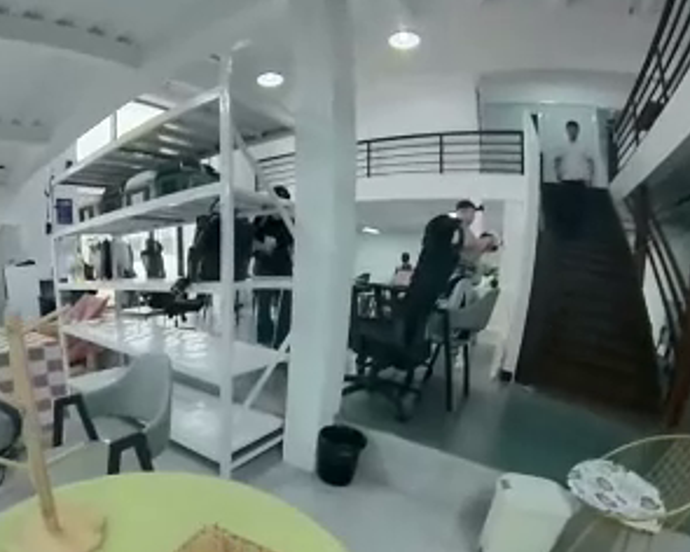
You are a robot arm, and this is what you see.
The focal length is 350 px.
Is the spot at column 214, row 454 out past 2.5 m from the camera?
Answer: No.
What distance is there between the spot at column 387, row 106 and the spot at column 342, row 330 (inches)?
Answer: I get 262 in.
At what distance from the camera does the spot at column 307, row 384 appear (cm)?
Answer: About 177 cm from the camera.
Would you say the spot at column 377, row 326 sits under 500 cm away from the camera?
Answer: Yes.
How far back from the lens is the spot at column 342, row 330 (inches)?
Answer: Depth: 75 in.
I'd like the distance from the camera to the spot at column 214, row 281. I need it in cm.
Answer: 150 cm from the camera.
